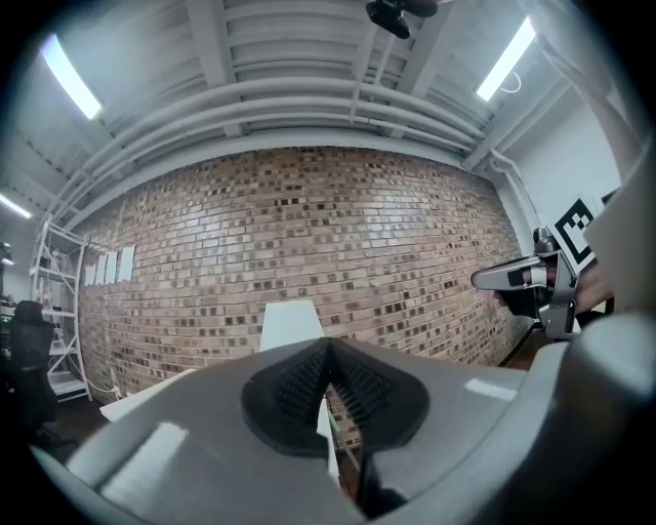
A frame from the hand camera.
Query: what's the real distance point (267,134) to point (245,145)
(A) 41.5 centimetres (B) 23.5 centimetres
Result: B
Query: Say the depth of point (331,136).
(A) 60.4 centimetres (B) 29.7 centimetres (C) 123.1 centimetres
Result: C
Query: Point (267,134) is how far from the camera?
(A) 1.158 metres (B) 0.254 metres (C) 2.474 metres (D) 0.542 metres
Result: A
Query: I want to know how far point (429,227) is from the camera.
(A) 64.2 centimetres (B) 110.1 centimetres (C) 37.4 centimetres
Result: B
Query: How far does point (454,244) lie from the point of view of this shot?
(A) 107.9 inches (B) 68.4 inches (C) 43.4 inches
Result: C
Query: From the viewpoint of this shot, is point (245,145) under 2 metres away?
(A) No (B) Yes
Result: B
